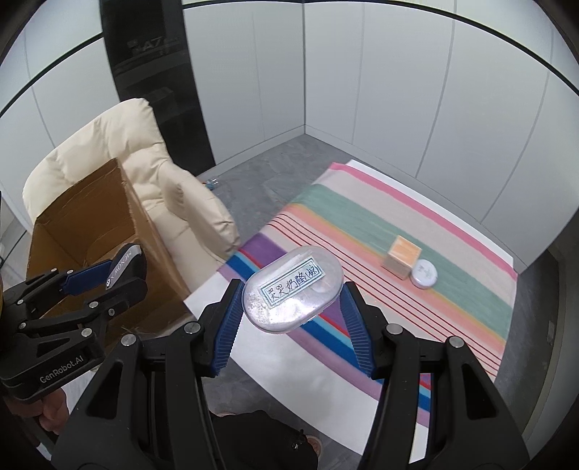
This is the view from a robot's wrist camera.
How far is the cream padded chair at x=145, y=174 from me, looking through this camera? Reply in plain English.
The camera depth at the cream padded chair at x=145, y=174 is 52.1 centimetres.
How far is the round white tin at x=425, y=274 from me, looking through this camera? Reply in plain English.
The camera depth at the round white tin at x=425, y=274 is 34.3 centimetres.
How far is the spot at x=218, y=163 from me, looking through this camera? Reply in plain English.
The camera depth at the spot at x=218, y=163 is 126.8 centimetres.
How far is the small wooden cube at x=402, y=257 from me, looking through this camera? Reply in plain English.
The camera depth at the small wooden cube at x=402, y=257 is 33.8 centimetres.
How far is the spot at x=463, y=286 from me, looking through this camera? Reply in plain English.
The camera depth at the spot at x=463, y=286 is 33.5 centimetres.
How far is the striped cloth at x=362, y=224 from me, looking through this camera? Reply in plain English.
The camera depth at the striped cloth at x=362, y=224 is 44.2 centimetres.
